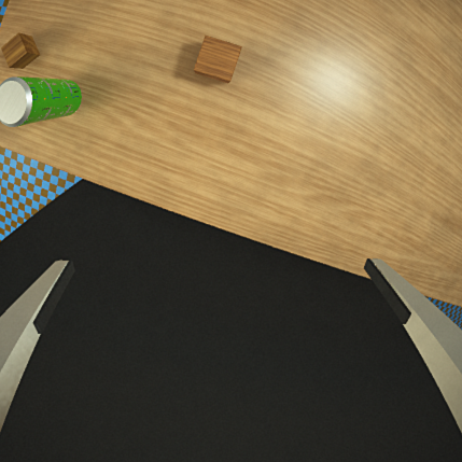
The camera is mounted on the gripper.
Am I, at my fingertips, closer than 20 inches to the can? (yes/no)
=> Yes
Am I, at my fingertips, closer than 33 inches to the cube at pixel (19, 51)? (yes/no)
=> Yes
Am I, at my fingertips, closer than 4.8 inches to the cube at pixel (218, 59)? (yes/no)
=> No
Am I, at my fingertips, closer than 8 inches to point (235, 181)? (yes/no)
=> No
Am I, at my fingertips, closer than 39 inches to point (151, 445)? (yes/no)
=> Yes
